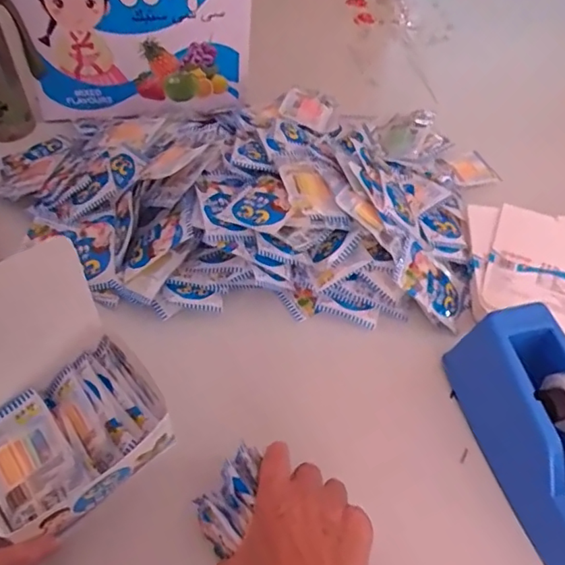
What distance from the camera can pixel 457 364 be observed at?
0.512 m

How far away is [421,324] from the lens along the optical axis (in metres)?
0.572

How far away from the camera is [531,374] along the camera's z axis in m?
0.454

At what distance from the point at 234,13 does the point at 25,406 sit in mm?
520

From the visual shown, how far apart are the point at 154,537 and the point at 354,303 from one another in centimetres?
29.3

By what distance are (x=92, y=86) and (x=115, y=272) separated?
295 mm

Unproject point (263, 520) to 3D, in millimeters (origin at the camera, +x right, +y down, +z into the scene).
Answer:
(-13, 160, 356)

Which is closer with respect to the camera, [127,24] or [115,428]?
[115,428]

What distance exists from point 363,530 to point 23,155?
58.6 centimetres

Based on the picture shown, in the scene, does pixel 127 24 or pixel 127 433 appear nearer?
pixel 127 433

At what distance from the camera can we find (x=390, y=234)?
53.4 cm

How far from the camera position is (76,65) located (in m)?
0.648

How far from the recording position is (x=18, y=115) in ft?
2.151

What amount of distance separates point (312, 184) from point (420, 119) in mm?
266

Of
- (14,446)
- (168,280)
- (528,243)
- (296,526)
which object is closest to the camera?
(296,526)

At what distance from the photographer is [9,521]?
379mm

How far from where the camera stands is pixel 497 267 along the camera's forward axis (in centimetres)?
58.6

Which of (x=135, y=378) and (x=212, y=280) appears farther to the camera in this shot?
(x=212, y=280)

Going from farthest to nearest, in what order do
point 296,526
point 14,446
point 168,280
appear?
point 168,280
point 14,446
point 296,526

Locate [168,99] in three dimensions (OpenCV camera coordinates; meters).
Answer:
(-0.157, -0.253, 0.709)

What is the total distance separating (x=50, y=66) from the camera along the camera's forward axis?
0.648 m

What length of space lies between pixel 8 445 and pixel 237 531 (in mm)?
194

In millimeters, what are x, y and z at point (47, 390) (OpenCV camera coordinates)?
(-205, 94, 445)
